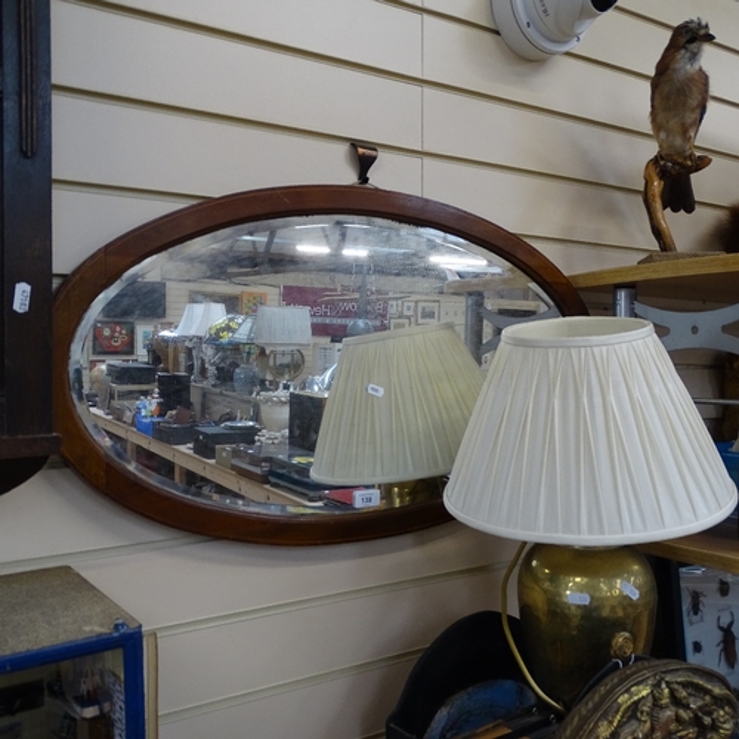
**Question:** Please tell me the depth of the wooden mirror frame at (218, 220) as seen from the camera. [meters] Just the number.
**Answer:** 1.456

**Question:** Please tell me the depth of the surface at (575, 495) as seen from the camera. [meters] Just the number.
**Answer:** 1.259

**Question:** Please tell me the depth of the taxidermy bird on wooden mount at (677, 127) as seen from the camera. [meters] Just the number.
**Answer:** 1.735

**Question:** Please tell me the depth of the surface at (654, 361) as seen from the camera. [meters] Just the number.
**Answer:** 1.309

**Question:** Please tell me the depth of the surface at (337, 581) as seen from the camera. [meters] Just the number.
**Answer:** 1.589

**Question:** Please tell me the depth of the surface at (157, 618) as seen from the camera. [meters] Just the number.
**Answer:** 1.457

